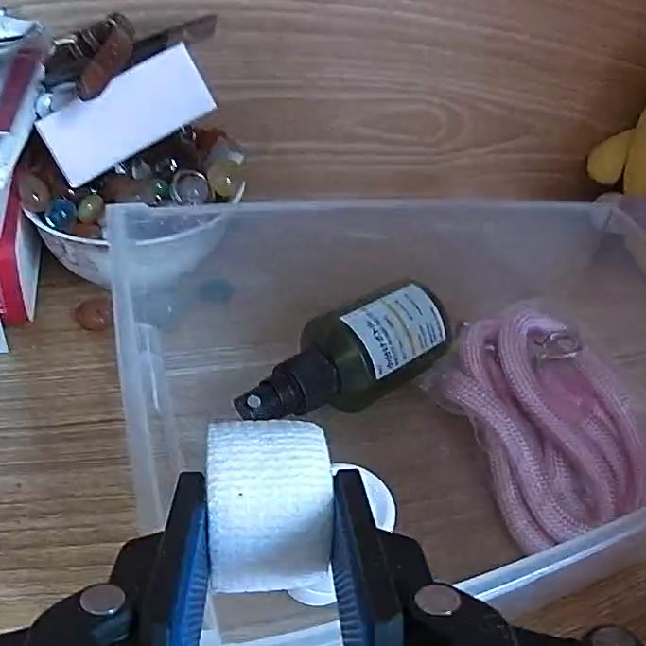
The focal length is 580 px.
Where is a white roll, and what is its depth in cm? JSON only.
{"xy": [264, 468], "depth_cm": 11.2}
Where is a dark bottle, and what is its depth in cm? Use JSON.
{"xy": [364, 349], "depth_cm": 21.2}
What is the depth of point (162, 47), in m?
0.218
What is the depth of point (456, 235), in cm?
24.8
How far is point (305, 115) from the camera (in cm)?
31.9
